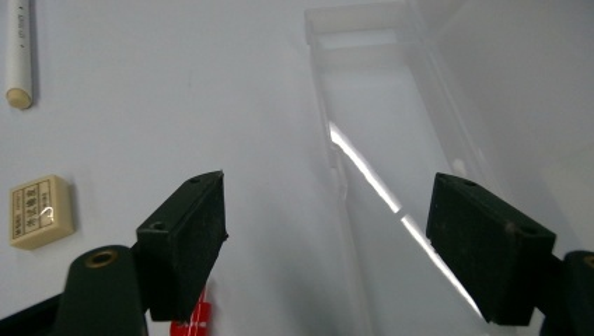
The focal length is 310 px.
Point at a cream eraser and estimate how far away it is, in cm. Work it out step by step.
Position in the image: (39, 198)
Endpoints: (35, 181), (43, 244)
Size in the image = sqrt((43 - 35)^2 + (244 - 181)^2) = 64 px
Physical size: about 3.3 cm
Distance = focal length * physical size / size in the image = 310 * 3.3 / 64 = 16.0 cm
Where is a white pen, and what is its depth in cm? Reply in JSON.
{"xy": [18, 80], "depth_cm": 19.8}
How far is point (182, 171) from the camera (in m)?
0.17
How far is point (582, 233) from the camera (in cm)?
15.5
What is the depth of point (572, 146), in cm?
18.0
